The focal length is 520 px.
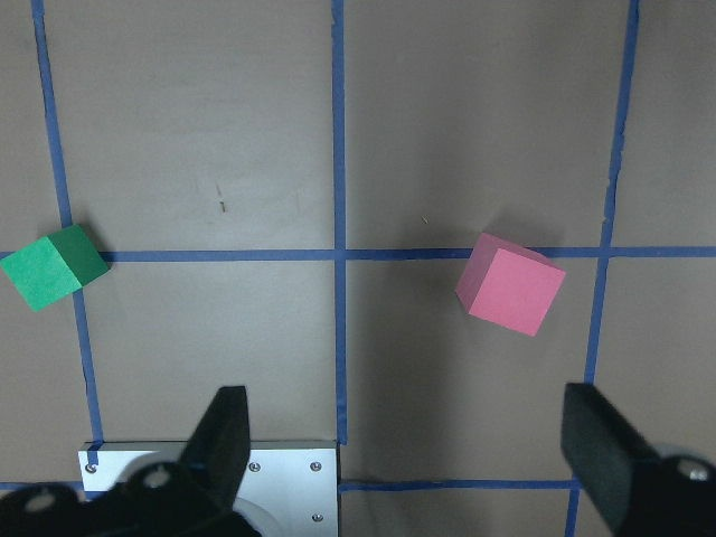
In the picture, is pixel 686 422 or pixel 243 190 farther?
pixel 686 422

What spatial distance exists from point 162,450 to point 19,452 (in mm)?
144

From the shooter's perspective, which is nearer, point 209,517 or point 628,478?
point 209,517

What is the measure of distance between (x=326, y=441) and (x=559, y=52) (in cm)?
40.8

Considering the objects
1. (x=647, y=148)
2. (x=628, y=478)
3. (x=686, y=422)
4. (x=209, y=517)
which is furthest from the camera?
(x=686, y=422)

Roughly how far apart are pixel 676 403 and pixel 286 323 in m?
0.39

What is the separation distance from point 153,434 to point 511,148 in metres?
0.43

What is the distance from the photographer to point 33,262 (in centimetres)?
40.9

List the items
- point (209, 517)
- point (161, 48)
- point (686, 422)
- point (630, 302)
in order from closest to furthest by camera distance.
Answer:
1. point (209, 517)
2. point (161, 48)
3. point (630, 302)
4. point (686, 422)

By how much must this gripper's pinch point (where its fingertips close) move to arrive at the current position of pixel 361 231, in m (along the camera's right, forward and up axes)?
(-0.016, 0.301, 0.070)

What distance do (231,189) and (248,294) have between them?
95 mm

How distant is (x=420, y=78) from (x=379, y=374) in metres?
0.27

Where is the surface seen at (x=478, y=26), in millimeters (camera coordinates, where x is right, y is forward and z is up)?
(89, 418, 193)

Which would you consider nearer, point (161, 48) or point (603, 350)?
point (161, 48)

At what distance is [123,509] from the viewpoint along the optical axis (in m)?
0.09

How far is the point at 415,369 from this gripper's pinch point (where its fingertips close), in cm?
34.4

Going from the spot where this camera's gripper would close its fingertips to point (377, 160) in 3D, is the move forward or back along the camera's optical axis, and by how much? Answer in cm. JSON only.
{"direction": "forward", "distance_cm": 28.6}

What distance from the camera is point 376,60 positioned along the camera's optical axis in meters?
0.42

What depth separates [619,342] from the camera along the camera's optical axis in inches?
19.40

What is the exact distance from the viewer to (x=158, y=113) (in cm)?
43.2

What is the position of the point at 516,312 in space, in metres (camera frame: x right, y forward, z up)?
(0.119, 0.417, -0.037)

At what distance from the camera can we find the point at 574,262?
47.1cm

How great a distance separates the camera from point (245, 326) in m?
0.48

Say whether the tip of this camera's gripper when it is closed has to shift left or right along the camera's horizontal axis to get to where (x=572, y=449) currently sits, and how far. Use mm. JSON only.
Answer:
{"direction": "right", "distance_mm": 43}

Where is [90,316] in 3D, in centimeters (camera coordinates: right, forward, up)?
(-25.3, 47.6, -4.5)

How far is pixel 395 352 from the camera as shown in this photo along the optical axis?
1.611 feet

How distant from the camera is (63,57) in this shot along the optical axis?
0.42m
